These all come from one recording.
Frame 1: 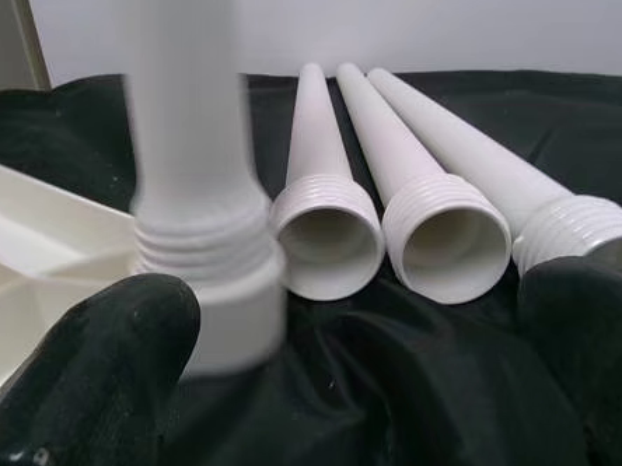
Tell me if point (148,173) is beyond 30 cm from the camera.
No.
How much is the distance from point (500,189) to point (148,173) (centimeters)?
Roughly 17.4 cm.
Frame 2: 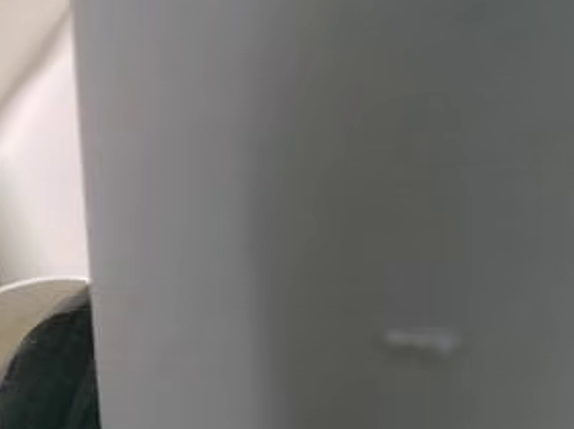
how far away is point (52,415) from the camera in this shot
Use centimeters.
Roughly 5.9 cm.
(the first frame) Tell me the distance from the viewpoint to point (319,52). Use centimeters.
Roughly 62.1 cm.
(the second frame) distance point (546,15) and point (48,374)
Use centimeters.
Roughly 4.3 cm.
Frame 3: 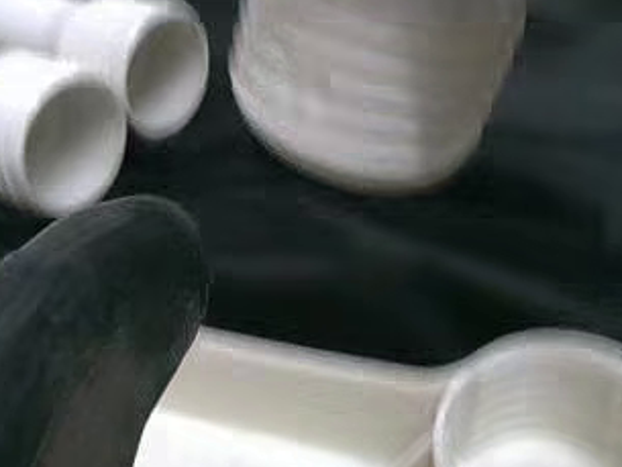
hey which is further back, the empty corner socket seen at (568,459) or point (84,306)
The empty corner socket seen at (568,459).
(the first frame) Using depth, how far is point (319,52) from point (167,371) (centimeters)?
Roughly 58.1 cm.
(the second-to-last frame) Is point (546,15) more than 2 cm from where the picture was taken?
Yes.
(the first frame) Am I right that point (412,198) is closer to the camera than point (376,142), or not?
Yes.
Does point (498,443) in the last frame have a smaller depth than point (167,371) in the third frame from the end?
No.
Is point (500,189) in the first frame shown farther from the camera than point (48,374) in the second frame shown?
Yes.
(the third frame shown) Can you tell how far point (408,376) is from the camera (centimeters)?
Roughly 20.2 cm.
